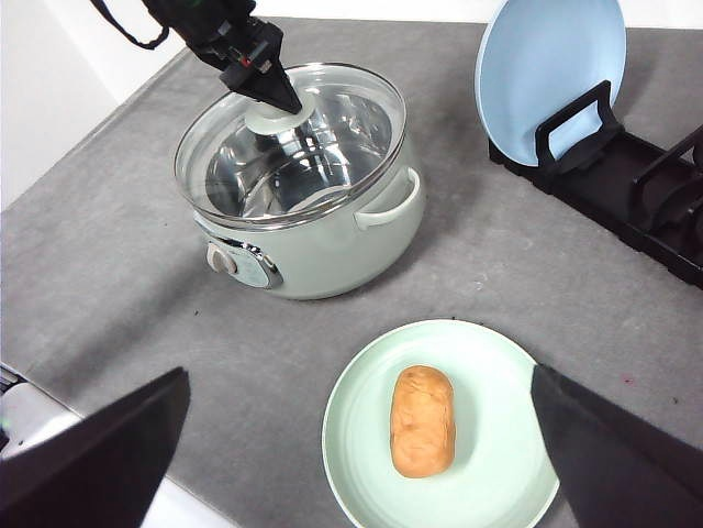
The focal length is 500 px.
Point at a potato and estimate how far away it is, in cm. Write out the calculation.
Pixel: (423, 418)
Edges: (422, 365), (422, 477)
Size in pixels = 477 − 365 = 112 px
True size ≈ 8.8 cm
Depth = focal length × true size ÷ size in pixels = 500 × 8.8 ÷ 112 = 39.3 cm
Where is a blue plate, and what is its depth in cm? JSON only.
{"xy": [549, 66], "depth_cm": 54.6}
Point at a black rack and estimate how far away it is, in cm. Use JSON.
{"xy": [615, 177], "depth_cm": 54.2}
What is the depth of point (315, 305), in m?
0.548
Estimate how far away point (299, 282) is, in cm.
49.7
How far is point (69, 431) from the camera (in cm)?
9.0
